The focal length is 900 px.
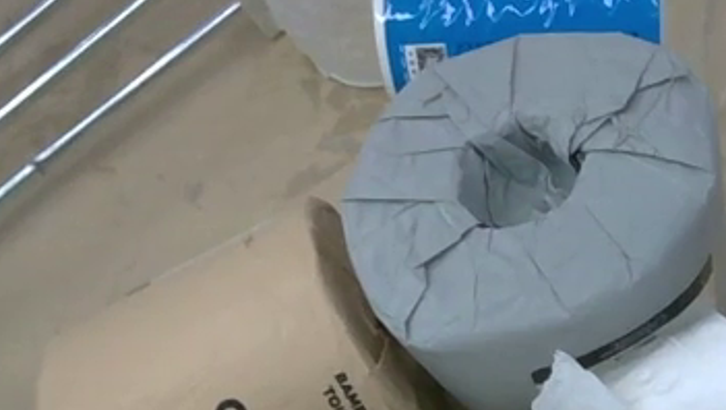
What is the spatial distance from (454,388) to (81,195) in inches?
12.11

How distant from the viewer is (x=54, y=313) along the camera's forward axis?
18.40 inches

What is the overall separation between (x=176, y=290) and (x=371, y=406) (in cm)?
8.1

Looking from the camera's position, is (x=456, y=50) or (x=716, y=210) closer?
(x=716, y=210)

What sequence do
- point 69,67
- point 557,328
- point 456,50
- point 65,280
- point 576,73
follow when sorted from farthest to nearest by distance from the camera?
point 69,67, point 65,280, point 456,50, point 576,73, point 557,328

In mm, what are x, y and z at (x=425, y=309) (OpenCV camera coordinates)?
(17, 28, 238)

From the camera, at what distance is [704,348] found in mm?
217

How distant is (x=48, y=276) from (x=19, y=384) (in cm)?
5.9

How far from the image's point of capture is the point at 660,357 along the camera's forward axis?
225mm

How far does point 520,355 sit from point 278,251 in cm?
9.6

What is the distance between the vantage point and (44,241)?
0.499 metres

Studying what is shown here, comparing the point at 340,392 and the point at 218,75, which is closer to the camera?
the point at 340,392

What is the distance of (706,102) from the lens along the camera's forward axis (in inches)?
9.45

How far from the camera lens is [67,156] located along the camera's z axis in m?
0.525

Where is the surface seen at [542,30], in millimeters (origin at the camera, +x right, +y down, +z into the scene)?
(59, -57, 293)

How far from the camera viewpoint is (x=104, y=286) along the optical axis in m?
0.462

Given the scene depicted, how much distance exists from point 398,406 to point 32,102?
0.344 metres

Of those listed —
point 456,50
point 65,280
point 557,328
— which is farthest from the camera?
point 65,280

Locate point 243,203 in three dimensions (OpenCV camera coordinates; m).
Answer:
(-0.057, 0.000, 0.449)

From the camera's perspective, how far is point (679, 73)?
244 mm

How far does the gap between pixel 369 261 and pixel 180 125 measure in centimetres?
27.0

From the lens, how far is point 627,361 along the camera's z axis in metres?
0.232

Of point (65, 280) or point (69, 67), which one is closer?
point (65, 280)
